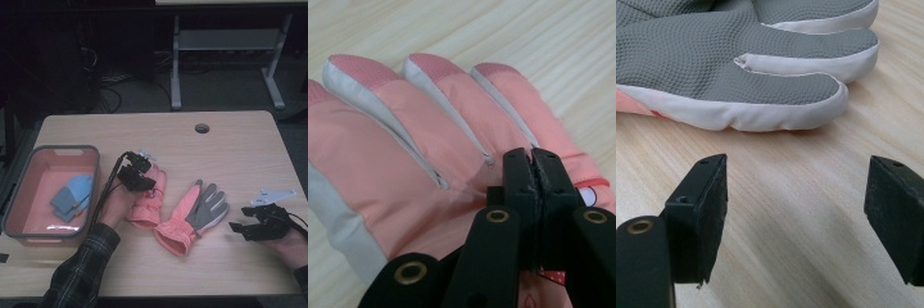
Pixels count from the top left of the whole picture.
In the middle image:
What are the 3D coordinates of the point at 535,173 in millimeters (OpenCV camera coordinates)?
(24, 6, 87)

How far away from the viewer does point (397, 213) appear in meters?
0.091

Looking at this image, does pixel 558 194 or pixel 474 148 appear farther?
pixel 474 148

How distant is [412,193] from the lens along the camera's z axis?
95 mm

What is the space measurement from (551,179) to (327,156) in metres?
0.072

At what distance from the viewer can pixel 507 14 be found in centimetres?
16.3

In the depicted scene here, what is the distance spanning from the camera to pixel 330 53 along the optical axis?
16.4cm

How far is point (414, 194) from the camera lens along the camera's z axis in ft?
0.310

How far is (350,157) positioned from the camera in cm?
9.8

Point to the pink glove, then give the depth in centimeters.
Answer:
(425,167), 10.0 centimeters

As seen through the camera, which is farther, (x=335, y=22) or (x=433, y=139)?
(x=335, y=22)

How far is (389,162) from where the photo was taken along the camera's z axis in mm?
98

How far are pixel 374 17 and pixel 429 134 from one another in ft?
0.348

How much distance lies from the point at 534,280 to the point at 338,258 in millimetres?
89

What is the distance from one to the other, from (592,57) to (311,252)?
0.171 meters

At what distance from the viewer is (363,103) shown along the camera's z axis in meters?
0.111

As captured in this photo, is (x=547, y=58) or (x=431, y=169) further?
(x=547, y=58)

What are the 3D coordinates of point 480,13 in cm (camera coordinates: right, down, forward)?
(1.1, -8.3, 16.5)
